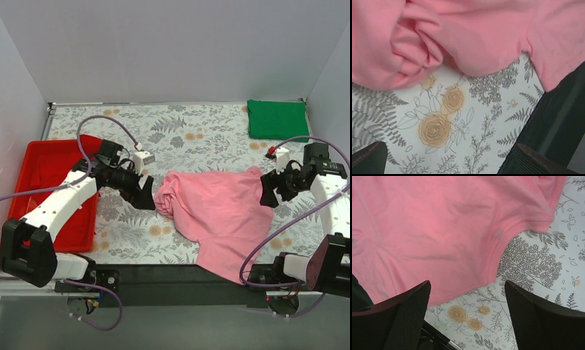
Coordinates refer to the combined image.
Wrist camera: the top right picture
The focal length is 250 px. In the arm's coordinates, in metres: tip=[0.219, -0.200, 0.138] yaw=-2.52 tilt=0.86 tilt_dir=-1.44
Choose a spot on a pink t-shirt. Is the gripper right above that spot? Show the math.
Pink t-shirt: at (442, 21)
Spot straight below the gripper: (391, 120)
Offset right in the picture ≈ 0.030 m
Offset up in the picture ≈ 0.089 m
Picture right, in the arm's axes = (cos(yaw), sin(yaw)) = (cos(-2.52), sin(-2.52)) = (-0.813, -0.582)
Picture up, in the arm's axes = (-sin(yaw), cos(yaw)) = (0.582, -0.813)
Move = offset right · picture right + offset up · picture up = 0.030 · (-0.813, -0.582) + 0.089 · (0.582, -0.813) = (0.027, -0.090) m
Goal = tip + move = (0.219, -0.200) + (0.027, -0.090) = (0.246, -0.290) m
Distance to move = √(0.027² + (-0.090)²) = 0.094 m
Lined up (within 0.02 m)? 0.094 ≥ 0.02, so no
